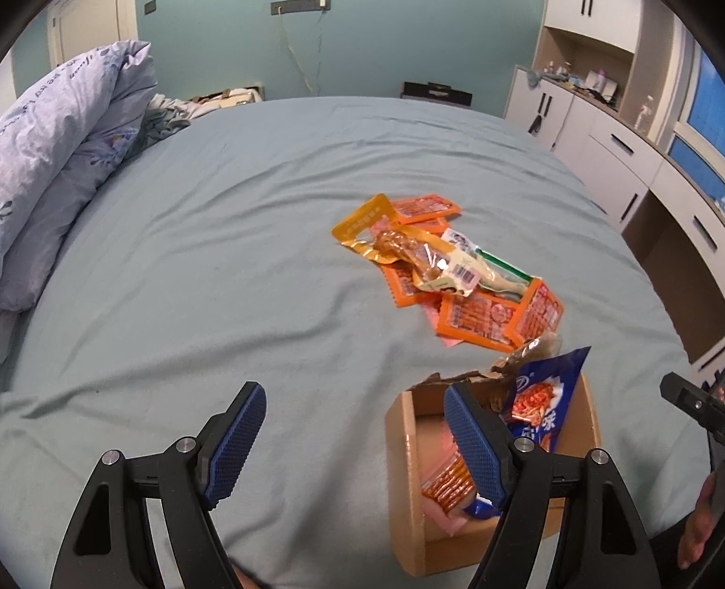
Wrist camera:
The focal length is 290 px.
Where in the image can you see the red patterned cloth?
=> I don't see the red patterned cloth anywhere in the frame.
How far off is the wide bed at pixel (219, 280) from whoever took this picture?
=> Estimated at 30.7cm.
